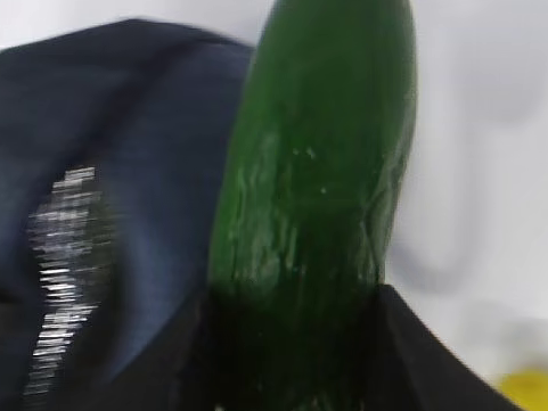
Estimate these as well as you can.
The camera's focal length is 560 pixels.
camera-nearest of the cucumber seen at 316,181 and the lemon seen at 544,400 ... The cucumber.
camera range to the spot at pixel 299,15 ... 10.1 centimetres.
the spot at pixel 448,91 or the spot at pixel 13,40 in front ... The spot at pixel 448,91.
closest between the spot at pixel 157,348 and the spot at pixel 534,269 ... The spot at pixel 157,348.
